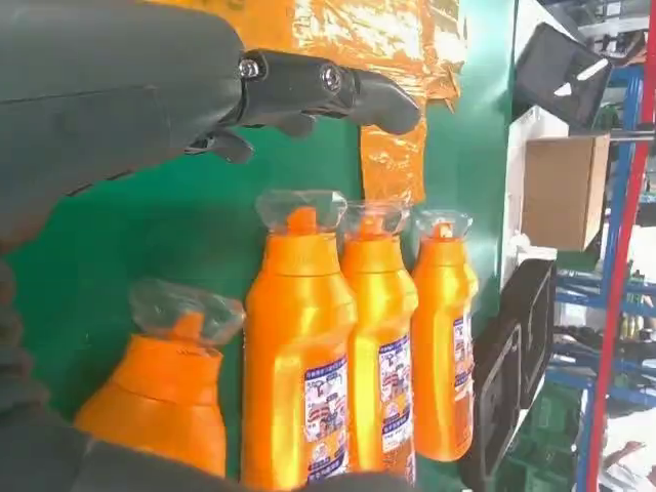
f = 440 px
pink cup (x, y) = Can't see any pink cup
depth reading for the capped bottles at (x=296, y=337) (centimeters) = 29.5
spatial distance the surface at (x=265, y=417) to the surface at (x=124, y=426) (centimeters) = 11.3
